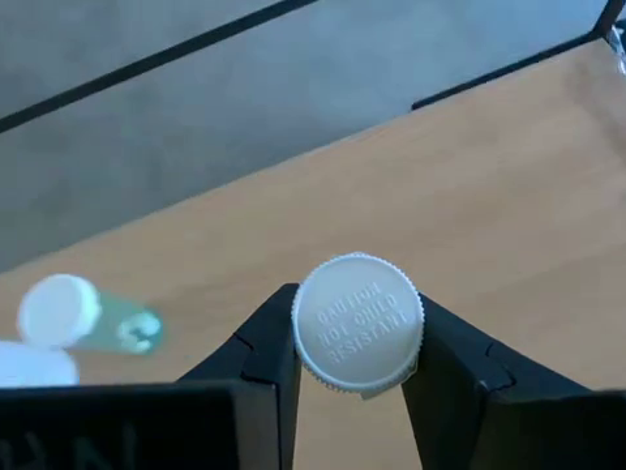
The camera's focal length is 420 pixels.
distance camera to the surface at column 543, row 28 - 55.6 inches.
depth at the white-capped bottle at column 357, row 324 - 3.3 inches.
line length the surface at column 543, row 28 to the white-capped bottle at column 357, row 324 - 66.5 inches.
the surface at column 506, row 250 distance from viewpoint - 7.6 inches.
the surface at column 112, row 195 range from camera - 57.2 inches.
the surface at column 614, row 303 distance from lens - 7.0 inches.
